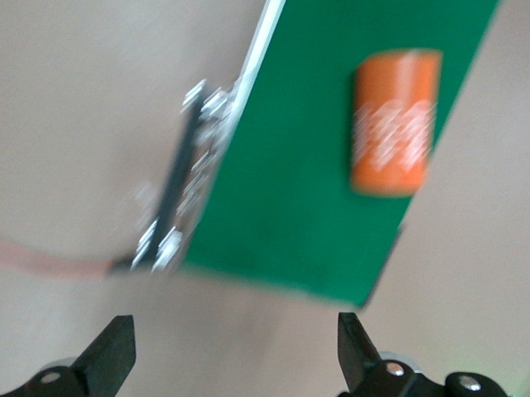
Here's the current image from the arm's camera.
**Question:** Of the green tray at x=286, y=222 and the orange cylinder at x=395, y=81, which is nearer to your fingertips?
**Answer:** the green tray

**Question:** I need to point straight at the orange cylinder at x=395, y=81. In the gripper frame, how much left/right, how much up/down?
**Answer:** 3.6 inches right and 4.9 inches up

